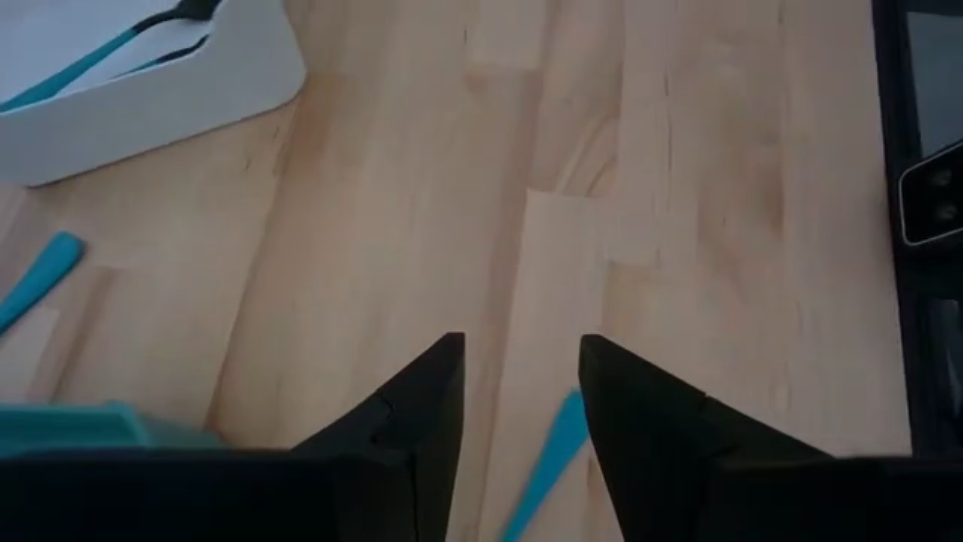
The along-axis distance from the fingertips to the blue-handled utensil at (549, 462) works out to three inches.
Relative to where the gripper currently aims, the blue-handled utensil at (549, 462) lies one inch to the right and four inches down.
